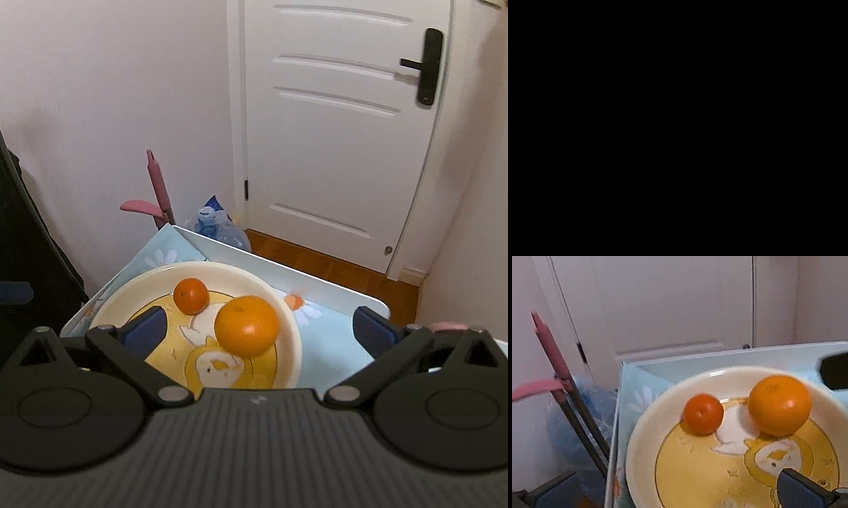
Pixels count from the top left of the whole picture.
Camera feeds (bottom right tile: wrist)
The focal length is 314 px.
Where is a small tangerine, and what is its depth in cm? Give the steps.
Position in the image: (704, 414)
Endpoints: (693, 435), (712, 395)
Span in the image = √((712 - 693)² + (435 - 395)²) = 44 px
Actual span ≈ 3.9 cm
Distance from the camera = focal length × actual span / span in the image = 314 × 3.9 / 44 = 27.8 cm
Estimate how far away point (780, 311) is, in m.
1.231
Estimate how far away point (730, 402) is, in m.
0.312
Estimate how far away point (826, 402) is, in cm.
26.7
